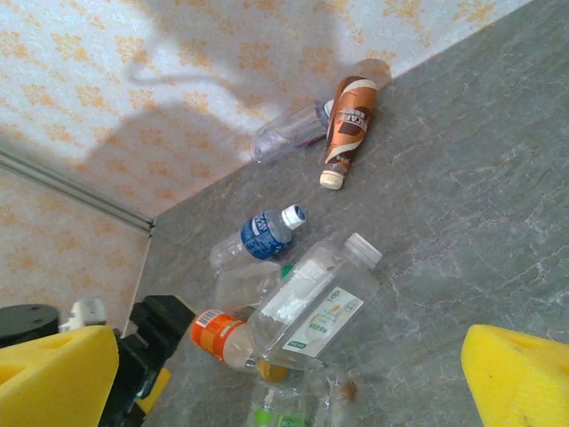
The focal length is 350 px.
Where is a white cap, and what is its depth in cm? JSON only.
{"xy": [293, 215], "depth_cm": 48.5}
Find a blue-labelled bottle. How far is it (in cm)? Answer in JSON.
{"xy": [265, 235], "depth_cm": 49.1}
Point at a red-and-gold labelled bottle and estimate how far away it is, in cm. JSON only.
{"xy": [356, 93], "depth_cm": 49.5}
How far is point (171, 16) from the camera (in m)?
0.484
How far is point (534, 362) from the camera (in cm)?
6.9
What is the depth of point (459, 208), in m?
0.379
